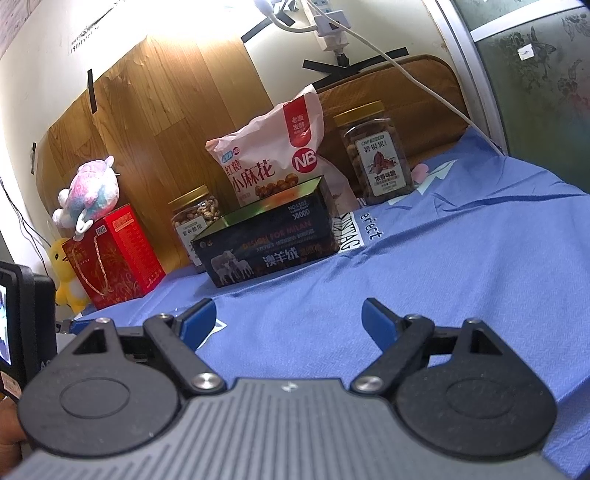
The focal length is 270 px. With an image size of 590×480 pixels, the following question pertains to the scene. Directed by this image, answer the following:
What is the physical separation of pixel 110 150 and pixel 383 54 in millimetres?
635

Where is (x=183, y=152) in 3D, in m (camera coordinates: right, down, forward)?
(-0.227, -0.184, 0.552)

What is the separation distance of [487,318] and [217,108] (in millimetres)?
563

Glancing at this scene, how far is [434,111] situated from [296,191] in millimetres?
355

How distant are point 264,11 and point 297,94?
17.7 cm

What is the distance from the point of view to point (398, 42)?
43.3 cm

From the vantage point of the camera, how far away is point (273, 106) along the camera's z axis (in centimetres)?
51.1

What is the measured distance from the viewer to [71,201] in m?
0.46

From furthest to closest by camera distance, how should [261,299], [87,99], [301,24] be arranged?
[87,99] > [301,24] > [261,299]

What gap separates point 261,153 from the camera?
47.4 centimetres

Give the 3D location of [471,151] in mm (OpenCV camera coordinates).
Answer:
(340, -158, 408)

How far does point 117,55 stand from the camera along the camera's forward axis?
0.47m

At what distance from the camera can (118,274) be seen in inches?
20.80

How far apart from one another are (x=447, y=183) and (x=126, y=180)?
2.222ft

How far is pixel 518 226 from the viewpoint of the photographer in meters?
0.20

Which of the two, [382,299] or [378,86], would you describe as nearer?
[382,299]

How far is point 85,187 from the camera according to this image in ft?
1.52

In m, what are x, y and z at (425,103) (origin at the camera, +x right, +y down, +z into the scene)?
(0.280, -0.269, 0.459)

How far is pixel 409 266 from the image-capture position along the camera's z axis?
9.78 inches

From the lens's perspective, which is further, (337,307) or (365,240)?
(365,240)

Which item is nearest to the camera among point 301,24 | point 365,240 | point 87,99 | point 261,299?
point 261,299

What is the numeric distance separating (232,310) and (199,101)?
0.43 metres

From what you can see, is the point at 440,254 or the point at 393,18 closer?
the point at 440,254
